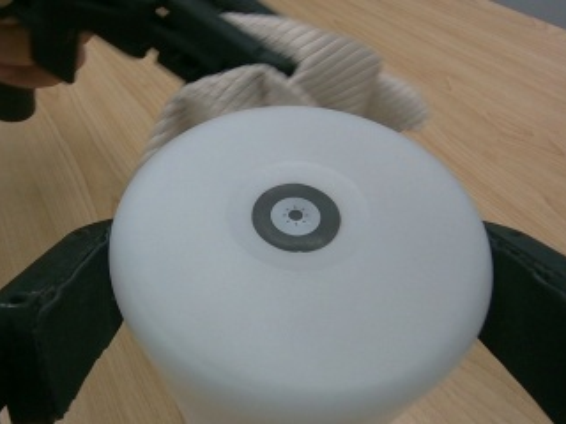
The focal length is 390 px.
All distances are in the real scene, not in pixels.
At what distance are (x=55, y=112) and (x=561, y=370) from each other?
0.345 meters

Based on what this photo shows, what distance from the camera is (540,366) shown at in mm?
71

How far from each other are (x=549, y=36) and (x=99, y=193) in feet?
1.474

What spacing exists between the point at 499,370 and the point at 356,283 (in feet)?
0.529

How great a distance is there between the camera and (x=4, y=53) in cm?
13.2

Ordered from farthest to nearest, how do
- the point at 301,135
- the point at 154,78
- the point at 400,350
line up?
the point at 154,78 > the point at 301,135 > the point at 400,350

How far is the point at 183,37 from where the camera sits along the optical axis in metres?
0.109

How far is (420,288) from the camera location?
6.3cm

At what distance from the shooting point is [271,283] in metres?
0.063

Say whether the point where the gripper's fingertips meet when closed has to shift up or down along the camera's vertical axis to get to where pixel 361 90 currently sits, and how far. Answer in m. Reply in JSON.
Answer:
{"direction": "up", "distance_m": 0.046}

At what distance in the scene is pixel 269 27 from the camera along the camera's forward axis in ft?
0.384

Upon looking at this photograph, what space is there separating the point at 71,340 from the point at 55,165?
23.9 centimetres

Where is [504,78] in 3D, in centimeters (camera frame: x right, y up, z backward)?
(19.4, 11.7, -34.9)

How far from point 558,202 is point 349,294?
0.253 metres

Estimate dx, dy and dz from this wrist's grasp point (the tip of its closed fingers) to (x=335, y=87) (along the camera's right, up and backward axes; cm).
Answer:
(1.5, 4.6, -1.0)

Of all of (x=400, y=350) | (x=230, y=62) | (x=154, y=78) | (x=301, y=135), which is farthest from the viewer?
(x=154, y=78)

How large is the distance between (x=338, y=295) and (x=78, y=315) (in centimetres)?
4.5

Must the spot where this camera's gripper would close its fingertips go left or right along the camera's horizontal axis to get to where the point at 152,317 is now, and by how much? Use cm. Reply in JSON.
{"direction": "left", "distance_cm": 2.2}

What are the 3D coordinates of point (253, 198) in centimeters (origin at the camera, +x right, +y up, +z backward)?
(-0.6, 0.3, -7.4)

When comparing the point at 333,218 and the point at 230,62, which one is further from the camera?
the point at 230,62

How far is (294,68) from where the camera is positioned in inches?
4.55

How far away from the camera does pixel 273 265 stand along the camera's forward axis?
65 mm

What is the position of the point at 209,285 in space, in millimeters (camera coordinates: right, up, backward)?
(-12, -12, -63)

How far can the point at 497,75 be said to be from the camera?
0.353 metres

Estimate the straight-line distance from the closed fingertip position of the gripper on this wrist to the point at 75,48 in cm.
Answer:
8.8

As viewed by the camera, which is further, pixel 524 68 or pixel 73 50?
pixel 524 68

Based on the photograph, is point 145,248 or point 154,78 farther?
point 154,78
